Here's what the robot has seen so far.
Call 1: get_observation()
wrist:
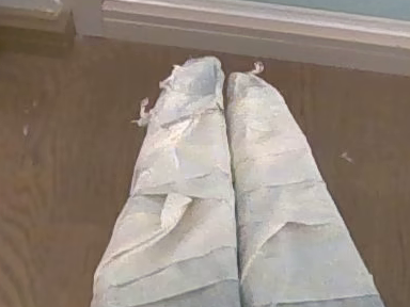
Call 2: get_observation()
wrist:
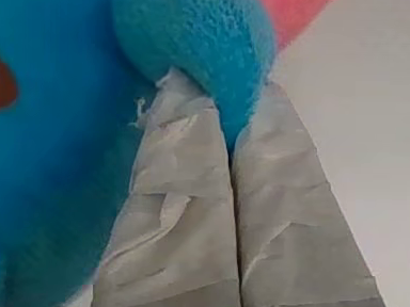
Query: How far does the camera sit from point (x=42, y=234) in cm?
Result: roughly 14 centimetres
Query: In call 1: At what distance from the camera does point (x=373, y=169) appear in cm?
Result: roughly 74 centimetres
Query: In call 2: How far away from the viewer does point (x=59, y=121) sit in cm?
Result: roughly 14 centimetres
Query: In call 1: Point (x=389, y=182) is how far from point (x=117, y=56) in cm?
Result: roughly 32 centimetres
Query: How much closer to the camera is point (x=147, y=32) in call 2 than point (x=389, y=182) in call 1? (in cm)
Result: 61 centimetres
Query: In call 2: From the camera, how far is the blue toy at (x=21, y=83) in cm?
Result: roughly 13 centimetres
